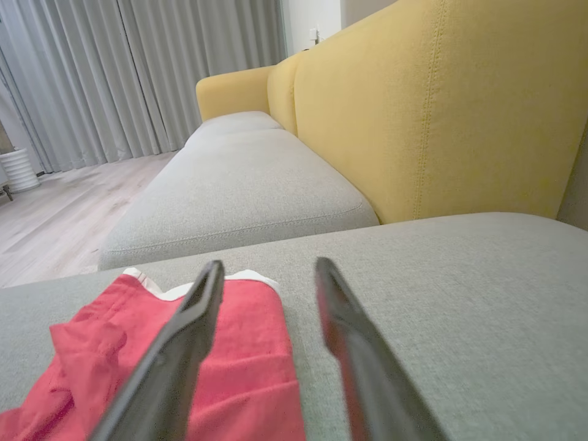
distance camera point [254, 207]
584 mm.
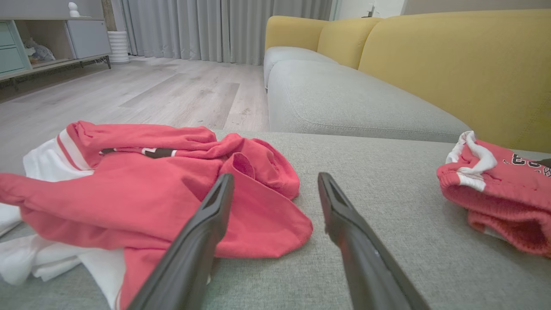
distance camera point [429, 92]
822 mm.
